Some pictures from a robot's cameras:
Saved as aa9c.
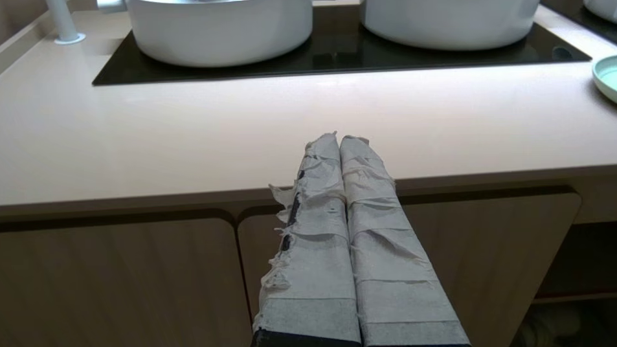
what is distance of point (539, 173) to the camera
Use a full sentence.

The image puts point (539, 173) at a depth of 0.474 metres.

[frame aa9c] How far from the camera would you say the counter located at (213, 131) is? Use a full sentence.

The depth at the counter located at (213, 131) is 0.545 metres.

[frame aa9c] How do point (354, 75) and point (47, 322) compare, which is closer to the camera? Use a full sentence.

Of point (354, 75) and point (47, 322), the lower depth value goes to point (47, 322).

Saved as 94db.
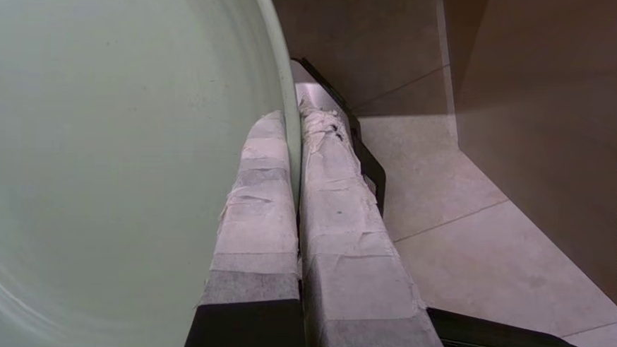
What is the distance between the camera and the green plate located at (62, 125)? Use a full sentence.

Seen from the camera, the green plate located at (62, 125) lies at a depth of 0.171 metres.

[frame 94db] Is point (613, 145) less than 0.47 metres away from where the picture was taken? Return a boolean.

True

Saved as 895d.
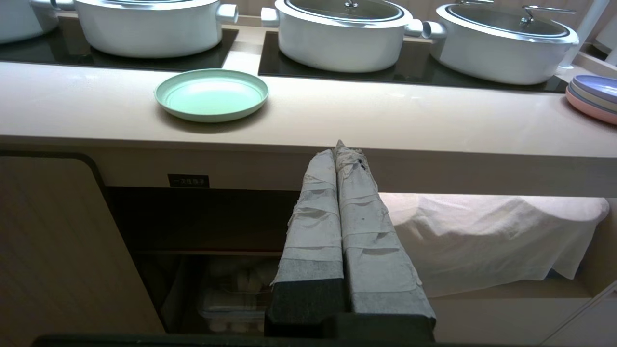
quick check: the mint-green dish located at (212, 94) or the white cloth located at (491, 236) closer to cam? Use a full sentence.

For the mint-green dish located at (212, 94) versus the white cloth located at (491, 236), closer to the camera is the mint-green dish.

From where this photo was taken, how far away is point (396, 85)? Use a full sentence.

The distance from the camera to point (396, 85) is 0.709 metres.

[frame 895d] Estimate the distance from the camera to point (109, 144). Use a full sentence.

The z-distance from the camera to point (109, 144) is 0.466 metres.

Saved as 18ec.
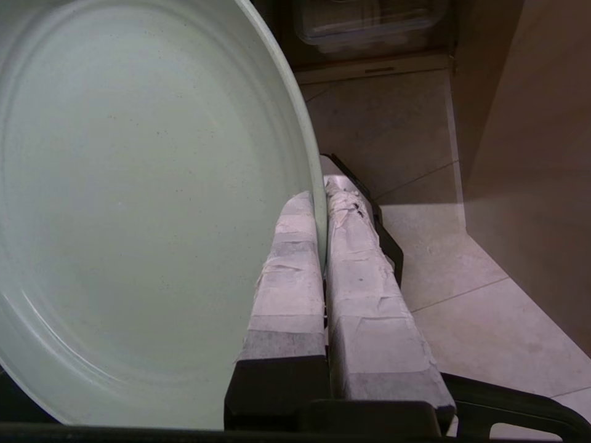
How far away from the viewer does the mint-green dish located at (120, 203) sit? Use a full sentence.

The distance between the lens and the mint-green dish located at (120, 203) is 0.177 metres.

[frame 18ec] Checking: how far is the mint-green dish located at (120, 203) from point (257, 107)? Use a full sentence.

The 3D distance between the mint-green dish located at (120, 203) and point (257, 107) comes to 0.080 metres.

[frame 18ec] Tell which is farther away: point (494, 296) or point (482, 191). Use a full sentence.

Of point (494, 296) and point (482, 191), the more remote from the camera is point (494, 296).

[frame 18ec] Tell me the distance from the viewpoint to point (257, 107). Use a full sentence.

From the lens, point (257, 107) is about 0.145 metres away.

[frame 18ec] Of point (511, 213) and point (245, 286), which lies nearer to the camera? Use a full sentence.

Comparing point (511, 213) with point (245, 286), the nearer to the camera is point (245, 286).

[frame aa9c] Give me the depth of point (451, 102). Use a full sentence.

Measured from the camera, point (451, 102) is 0.596 metres away.

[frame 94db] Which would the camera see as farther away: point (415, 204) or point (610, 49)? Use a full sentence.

Out of point (415, 204) and point (610, 49), the one further from the camera is point (415, 204).

